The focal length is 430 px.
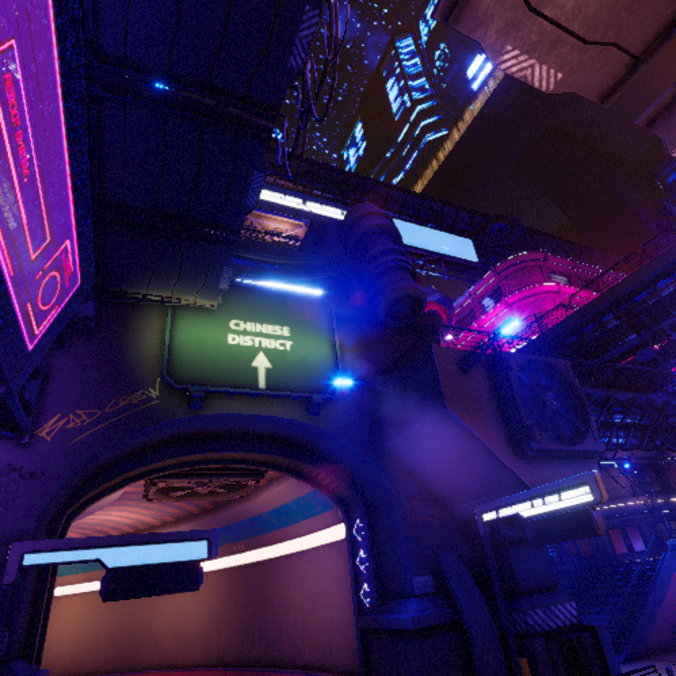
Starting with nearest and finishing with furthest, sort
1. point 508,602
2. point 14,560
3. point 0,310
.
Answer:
1. point 0,310
2. point 14,560
3. point 508,602

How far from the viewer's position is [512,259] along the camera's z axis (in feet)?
166

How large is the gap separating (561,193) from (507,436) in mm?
73051

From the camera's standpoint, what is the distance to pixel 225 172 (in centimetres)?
1235

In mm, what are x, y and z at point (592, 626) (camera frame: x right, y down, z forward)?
(9948, 11274, 16288)

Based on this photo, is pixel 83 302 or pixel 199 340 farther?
pixel 199 340

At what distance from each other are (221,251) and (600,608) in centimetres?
3179

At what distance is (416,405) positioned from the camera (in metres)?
17.9

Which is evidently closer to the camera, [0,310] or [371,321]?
[0,310]

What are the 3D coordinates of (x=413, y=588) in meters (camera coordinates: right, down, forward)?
(3.10, 10.19, 17.19)

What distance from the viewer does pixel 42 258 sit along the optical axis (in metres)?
10.4

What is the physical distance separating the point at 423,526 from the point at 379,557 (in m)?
2.70

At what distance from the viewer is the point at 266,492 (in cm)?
2661

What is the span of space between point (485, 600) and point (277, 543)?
1664 centimetres

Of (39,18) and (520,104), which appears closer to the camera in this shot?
(39,18)

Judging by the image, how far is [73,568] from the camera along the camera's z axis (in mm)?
39857

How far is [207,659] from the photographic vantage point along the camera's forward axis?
31533 millimetres

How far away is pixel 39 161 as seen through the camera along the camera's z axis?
8.77 meters

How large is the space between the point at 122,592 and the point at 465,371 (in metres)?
13.5

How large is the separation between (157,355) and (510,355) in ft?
47.3

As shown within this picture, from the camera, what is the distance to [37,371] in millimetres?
15854

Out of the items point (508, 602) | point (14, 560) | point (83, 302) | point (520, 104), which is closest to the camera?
point (14, 560)

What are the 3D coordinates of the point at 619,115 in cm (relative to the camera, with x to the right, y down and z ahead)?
(4674, -3665, 7166)
